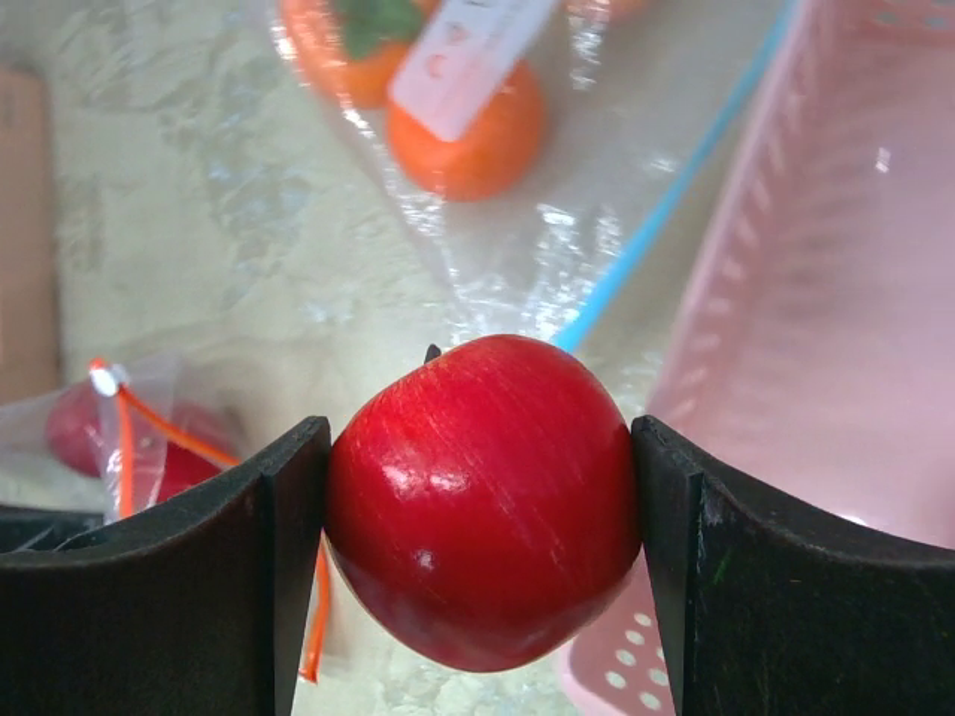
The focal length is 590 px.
(1) Does moving the orange zip strip rightward, as the camera sees it, eat into the gap between it and the red apple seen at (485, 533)?
Solution: yes
(2) In the camera's view, which way would the orange zip strip need to slide to line up with the red apple: right or left?
Solution: right
(3) Under the rule 'ignore the orange zip strip unless it is the nearer of it and the red apple to the lens', is the orange zip strip ignored?
Solution: yes
